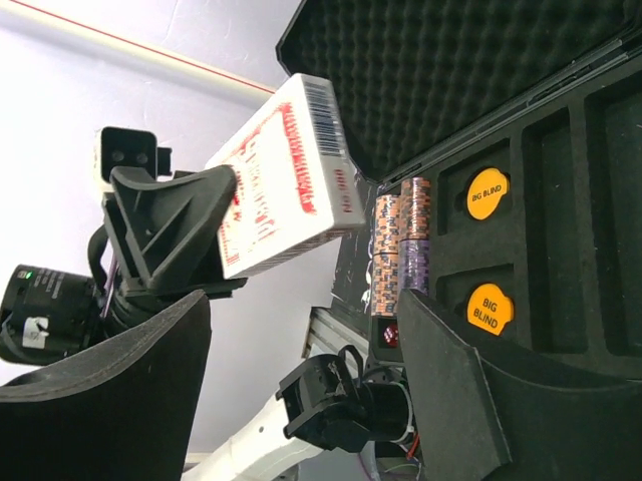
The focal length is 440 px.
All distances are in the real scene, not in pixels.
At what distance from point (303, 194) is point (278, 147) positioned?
1.06 inches

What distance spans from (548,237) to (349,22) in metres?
0.29

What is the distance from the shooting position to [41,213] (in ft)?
1.94

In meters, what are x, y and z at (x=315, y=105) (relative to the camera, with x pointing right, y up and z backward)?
(-0.002, 0.053, -0.173)

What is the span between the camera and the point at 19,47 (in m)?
0.56

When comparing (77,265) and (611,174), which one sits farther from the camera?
(77,265)

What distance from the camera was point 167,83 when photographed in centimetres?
63.8

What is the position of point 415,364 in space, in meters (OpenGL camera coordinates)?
(0.027, -0.036, -0.125)

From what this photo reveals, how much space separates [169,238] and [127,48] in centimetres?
47.9

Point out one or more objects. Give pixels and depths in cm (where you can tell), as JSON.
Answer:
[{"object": "red card deck", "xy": [286, 190], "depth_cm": 18.2}, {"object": "small red die", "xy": [389, 334]}]

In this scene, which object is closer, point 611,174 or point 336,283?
point 611,174

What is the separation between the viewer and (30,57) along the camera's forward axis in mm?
569

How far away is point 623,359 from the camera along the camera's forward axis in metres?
0.25

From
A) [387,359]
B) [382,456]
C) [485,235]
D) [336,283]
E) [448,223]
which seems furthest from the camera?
[336,283]

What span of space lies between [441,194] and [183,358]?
367 mm

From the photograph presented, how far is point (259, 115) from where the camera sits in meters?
0.20

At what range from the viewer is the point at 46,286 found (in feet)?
0.93

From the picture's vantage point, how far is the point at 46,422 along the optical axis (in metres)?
0.05
